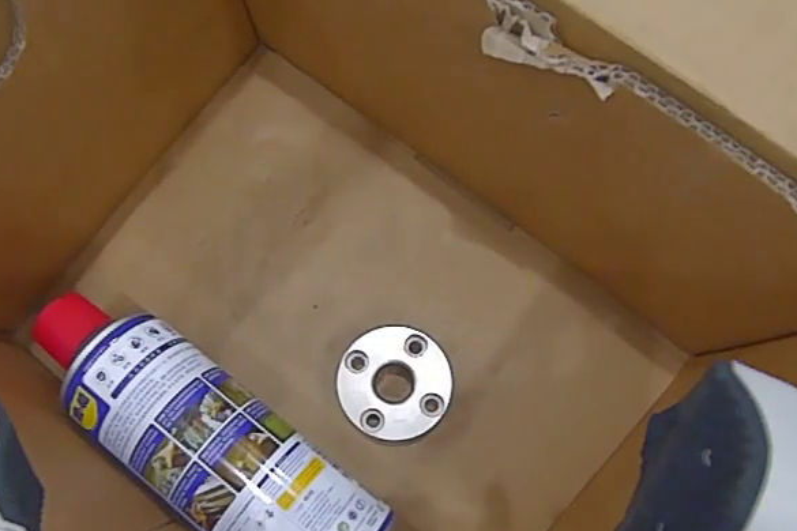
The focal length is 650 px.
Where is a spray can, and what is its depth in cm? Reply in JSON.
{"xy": [222, 449], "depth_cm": 28.0}
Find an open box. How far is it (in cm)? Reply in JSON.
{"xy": [446, 68], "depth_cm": 25.3}
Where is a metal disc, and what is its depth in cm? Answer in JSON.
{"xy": [395, 384], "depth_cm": 33.0}
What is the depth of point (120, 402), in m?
0.28
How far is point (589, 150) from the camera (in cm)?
23.3
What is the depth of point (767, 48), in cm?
17.9
